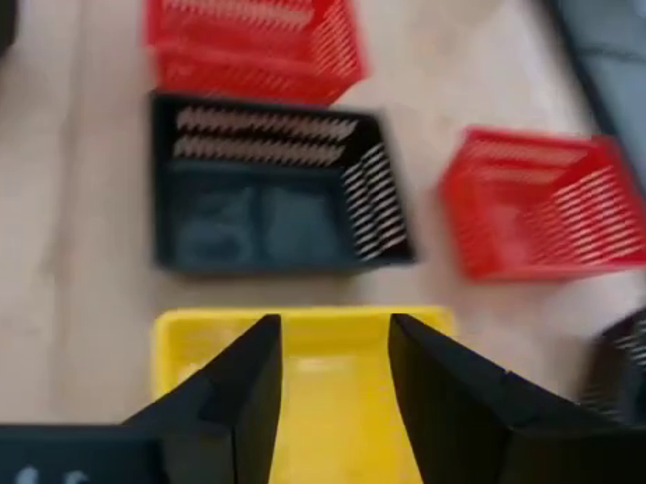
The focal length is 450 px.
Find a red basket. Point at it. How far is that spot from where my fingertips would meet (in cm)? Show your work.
Where the fingertips would meet: at (334, 331), depth ≈ 10.9 cm
Red basket: at (546, 211), depth ≈ 39.7 cm
Forward = object depth - fingertip depth = 39.7 - 10.9 = 28.8 cm
Right of the fingertips ≈ 21.5 cm
Down from the fingertips ≈ -5.6 cm
Straight-line distance = sqrt(forward^2 + right^2 + down^2) = sqrt(28.8^2 + 21.5^2 + (-5.6)^2) = 36.4 cm
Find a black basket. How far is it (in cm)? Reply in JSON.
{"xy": [278, 195], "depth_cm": 31.5}
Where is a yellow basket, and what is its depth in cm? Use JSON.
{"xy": [343, 455], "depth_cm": 25.7}
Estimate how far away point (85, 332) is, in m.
0.246
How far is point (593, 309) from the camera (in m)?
0.369
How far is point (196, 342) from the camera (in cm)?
21.9
